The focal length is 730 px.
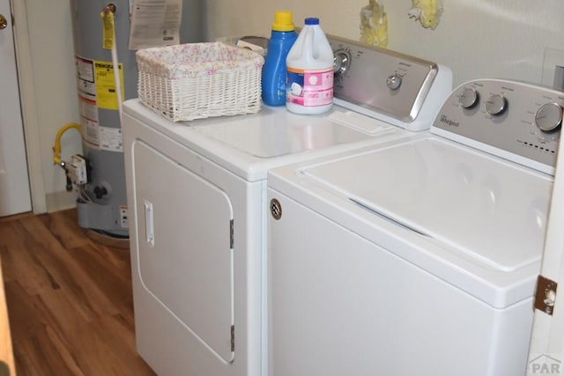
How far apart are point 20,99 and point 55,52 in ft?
0.86

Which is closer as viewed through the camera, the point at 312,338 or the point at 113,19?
the point at 312,338

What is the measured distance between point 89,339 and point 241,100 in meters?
1.12

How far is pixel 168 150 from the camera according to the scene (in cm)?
177

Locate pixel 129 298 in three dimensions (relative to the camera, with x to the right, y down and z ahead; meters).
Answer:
(-0.56, 0.41, 2.71)

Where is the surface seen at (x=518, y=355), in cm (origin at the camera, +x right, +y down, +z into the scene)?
(36, 26, 111)

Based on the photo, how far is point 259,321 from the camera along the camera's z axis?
1621 millimetres

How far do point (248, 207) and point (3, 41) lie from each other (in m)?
2.05

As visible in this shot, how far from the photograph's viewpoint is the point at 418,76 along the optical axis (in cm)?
172

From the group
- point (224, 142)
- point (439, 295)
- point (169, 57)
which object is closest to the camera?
point (439, 295)

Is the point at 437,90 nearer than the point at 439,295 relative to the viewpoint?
No

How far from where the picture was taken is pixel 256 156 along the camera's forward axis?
5.04 ft

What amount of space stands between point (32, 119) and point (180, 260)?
1.69 meters

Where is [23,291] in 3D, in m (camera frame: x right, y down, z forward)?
(-0.97, 0.39, 2.73)

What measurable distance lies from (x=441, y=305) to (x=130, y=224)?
1197 mm

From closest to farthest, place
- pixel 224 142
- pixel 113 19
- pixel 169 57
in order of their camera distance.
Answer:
pixel 224 142 < pixel 169 57 < pixel 113 19

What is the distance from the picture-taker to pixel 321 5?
2.24m

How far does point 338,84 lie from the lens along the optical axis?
6.36 feet

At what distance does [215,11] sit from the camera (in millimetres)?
2846

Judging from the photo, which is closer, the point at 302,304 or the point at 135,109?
the point at 302,304

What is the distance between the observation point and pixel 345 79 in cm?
191

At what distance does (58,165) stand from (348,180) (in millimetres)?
2256

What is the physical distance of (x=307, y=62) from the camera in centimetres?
178
